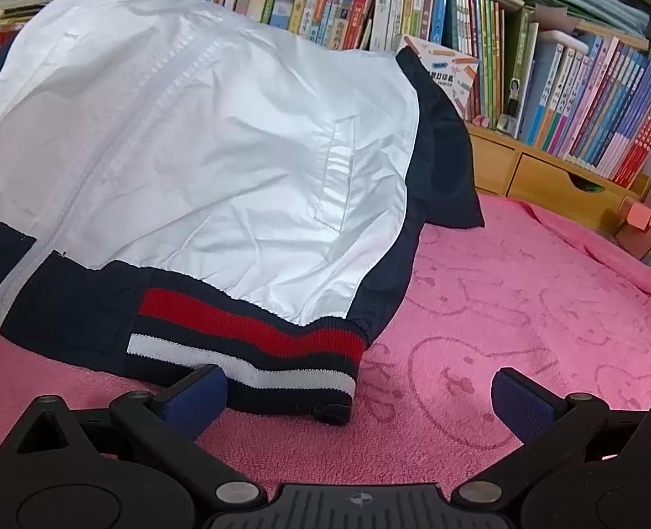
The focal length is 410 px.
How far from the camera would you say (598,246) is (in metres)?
0.437

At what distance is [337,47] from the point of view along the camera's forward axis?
0.513 metres

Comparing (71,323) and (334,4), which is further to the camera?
(334,4)

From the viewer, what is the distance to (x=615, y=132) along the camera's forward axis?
20.27 inches

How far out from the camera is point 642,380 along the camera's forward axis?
219 millimetres

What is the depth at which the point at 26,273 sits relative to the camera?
157 mm

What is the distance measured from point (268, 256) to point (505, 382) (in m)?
0.110

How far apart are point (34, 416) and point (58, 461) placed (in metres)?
0.019

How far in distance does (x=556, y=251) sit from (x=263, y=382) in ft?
1.264

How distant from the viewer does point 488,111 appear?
552mm

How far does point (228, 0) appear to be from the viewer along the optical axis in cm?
48.0

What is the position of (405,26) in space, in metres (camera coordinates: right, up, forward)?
(0.107, 0.342, 0.517)

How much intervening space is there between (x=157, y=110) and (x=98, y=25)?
143 mm

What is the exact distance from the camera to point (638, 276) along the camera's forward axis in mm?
379

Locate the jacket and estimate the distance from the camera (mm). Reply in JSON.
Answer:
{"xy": [198, 151], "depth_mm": 228}

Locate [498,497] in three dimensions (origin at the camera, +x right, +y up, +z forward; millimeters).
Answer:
(25, -35, 51)

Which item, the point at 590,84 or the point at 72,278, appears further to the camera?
the point at 590,84

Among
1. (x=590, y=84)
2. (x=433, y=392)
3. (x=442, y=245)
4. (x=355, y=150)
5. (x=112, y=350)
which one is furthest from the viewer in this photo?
(x=590, y=84)
